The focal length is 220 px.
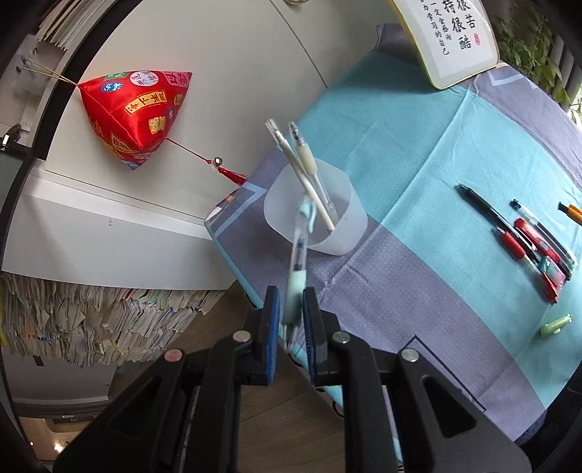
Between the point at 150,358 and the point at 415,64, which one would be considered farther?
the point at 150,358

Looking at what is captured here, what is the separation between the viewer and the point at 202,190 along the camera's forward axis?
21.13 inches

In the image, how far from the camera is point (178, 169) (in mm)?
444

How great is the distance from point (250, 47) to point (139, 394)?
517 millimetres

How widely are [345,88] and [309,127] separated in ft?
0.30

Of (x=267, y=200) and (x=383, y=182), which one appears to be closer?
(x=267, y=200)

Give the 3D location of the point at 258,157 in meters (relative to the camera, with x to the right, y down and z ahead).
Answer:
(-0.092, -0.217, 0.572)

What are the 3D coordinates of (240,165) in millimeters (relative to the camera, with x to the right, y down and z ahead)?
(-137, -189, 557)

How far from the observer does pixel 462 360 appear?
15.9cm

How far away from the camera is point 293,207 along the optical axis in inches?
7.54

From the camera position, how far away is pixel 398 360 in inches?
2.58

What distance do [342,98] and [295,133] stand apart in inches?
7.57

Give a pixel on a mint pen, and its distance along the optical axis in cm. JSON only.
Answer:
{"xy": [297, 262], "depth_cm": 14.2}

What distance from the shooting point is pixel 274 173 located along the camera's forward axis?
1.008 ft

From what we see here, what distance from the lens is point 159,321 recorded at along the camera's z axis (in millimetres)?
873

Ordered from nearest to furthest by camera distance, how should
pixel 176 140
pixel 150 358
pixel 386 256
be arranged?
pixel 386 256, pixel 176 140, pixel 150 358

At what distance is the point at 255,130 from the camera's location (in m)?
0.50

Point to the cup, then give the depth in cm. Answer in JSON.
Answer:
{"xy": [320, 215], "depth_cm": 16.3}

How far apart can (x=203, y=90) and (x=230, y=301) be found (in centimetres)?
85.1

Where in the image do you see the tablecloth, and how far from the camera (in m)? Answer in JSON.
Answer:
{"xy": [418, 146], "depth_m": 0.220}
